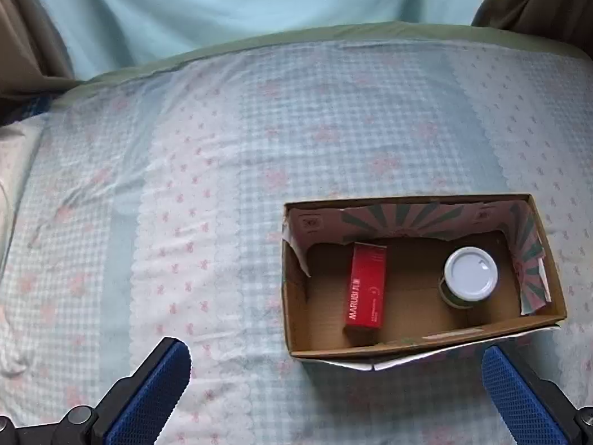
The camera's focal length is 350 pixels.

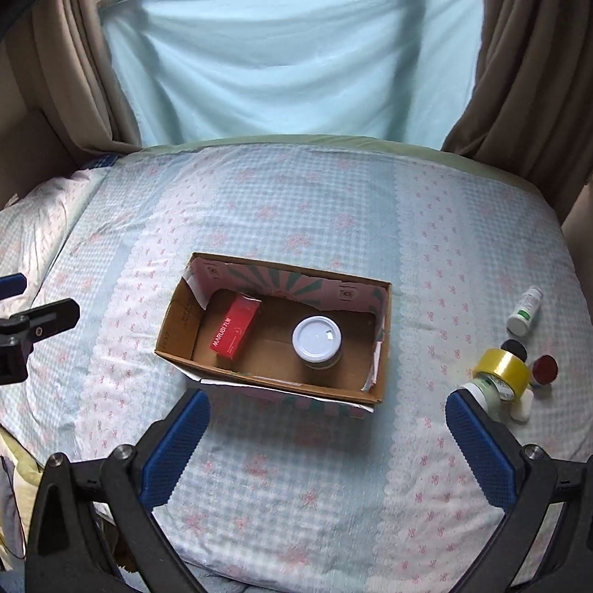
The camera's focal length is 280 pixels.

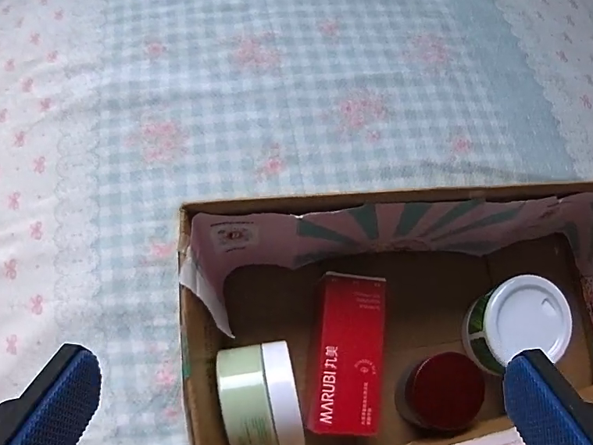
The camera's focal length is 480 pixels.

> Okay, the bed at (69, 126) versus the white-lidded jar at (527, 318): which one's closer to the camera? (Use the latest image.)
white-lidded jar
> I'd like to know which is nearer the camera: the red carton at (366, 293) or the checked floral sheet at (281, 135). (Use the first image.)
red carton
